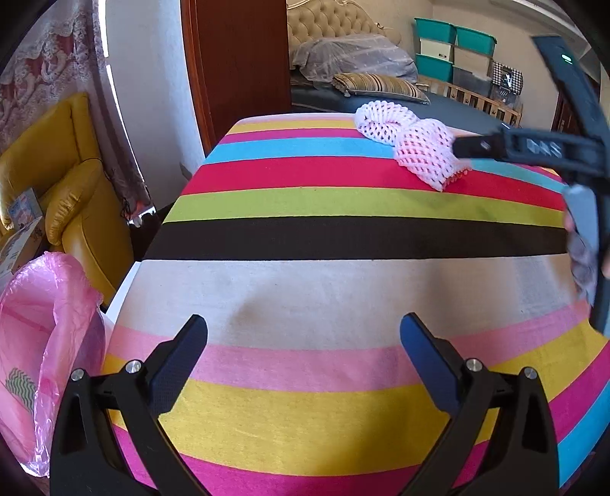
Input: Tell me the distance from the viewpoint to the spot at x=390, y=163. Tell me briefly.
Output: The depth of the spot at x=390, y=163 is 24.9cm.
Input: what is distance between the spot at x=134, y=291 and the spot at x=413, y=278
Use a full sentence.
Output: The spot at x=134, y=291 and the spot at x=413, y=278 sit about 20.5cm from each other.
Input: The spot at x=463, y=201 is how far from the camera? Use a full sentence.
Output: The z-distance from the camera to the spot at x=463, y=201 is 20.0cm.
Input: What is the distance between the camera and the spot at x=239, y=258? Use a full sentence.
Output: The camera's distance to the spot at x=239, y=258 comes out to 16.2cm.
